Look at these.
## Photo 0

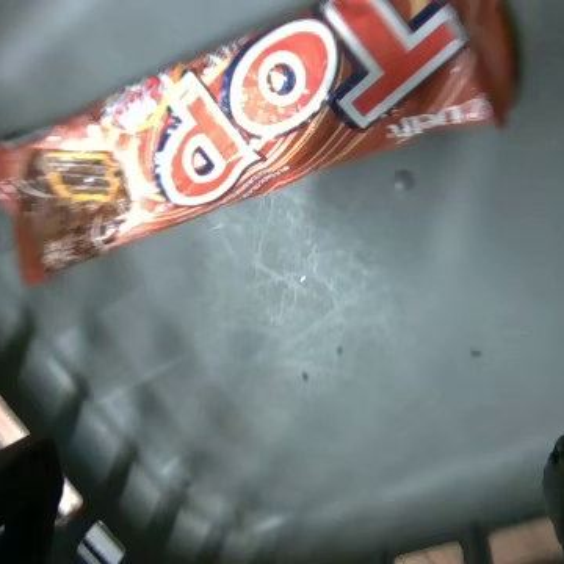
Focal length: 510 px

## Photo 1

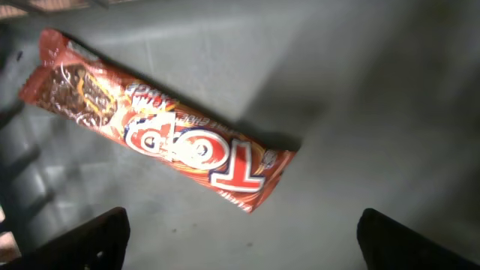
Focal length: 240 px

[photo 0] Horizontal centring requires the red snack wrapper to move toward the left.
